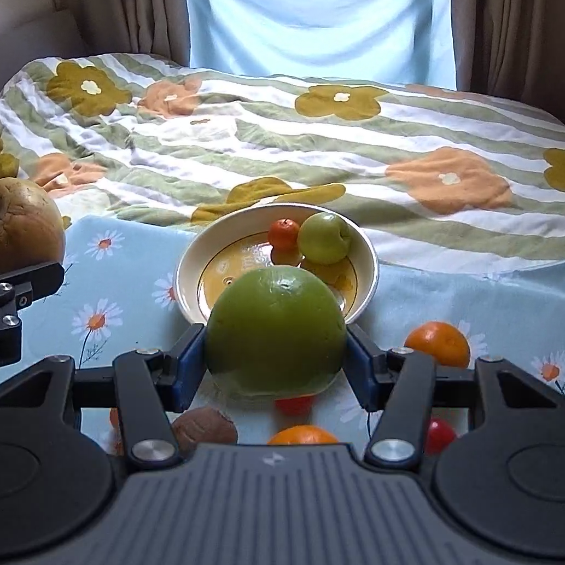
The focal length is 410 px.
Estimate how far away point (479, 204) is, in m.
0.761
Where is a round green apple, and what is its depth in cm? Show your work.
Location: (326, 236)
Edges: (298, 235), (350, 241)
Size in pixels = sqrt((350 - 298)^2 + (241 - 235)^2) = 52 px
Real size: about 5.4 cm
Distance = focal length * real size / size in pixels = 410 * 5.4 / 52 = 42.6 cm
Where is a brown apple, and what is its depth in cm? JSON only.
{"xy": [7, 226], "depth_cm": 17.5}
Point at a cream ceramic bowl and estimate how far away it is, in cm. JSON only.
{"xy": [250, 221], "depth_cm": 46.7}
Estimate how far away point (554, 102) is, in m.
1.160
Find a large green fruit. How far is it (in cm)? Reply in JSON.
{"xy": [277, 327], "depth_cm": 11.4}
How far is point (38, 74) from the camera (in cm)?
117.0
